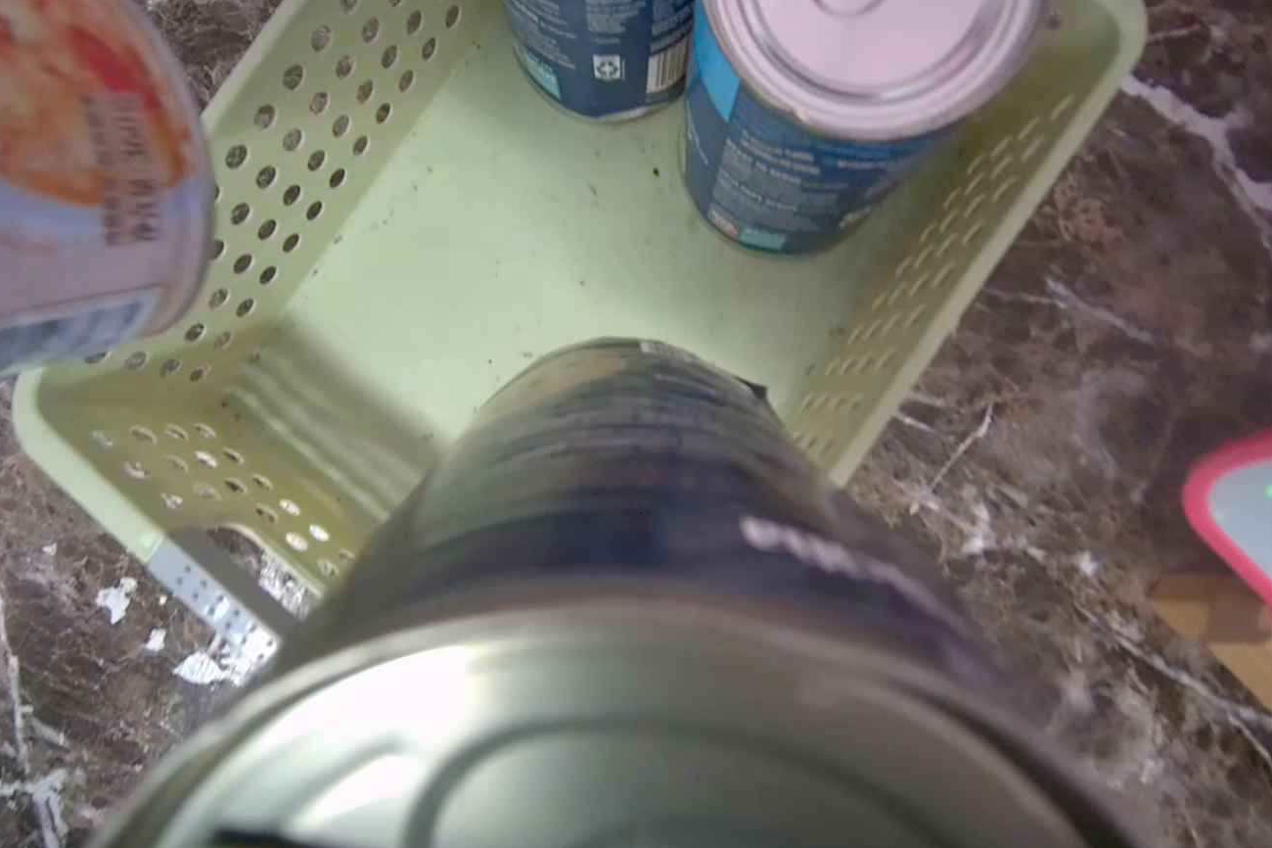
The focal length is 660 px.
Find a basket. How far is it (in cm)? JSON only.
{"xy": [445, 229], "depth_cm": 27.7}
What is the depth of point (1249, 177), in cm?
26.2
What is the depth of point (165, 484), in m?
0.212
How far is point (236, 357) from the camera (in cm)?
27.2
